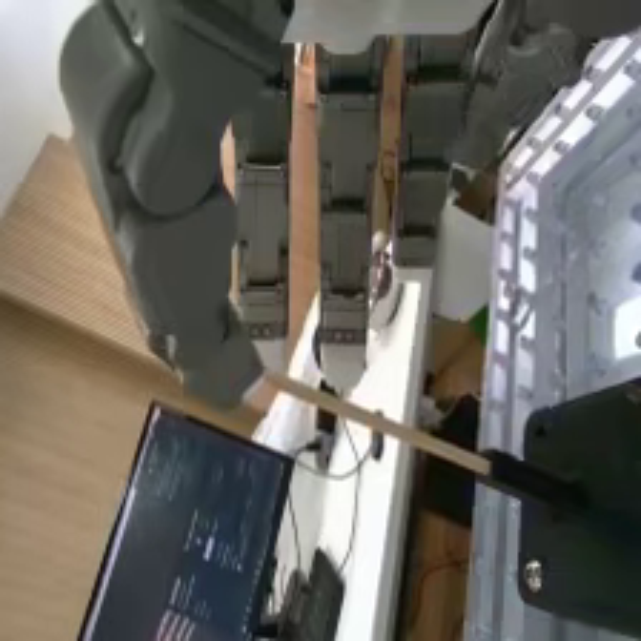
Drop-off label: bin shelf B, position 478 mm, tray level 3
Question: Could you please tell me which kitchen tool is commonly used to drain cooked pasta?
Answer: A colander

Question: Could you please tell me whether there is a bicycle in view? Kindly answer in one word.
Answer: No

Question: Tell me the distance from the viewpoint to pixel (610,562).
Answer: 0.5 feet

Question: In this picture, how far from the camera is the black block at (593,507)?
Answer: 0.5 feet

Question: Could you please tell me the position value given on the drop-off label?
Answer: 478 mm

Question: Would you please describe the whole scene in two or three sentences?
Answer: The view is tilted and shows an indoor workspace with a long white desk holding cables and a dark screen displaying text. A dark grey, jointed arm-like shape hangs from the top, and a thin wooden stick stretches across the middle to a black part. On the right is a pale grey structure with a studded edge, and wood-toned surfaces fill the left side.

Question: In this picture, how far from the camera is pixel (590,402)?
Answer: 0.6 feet

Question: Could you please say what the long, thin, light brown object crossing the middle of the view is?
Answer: A wooden stick

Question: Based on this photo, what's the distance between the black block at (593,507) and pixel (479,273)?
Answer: 1.9 feet

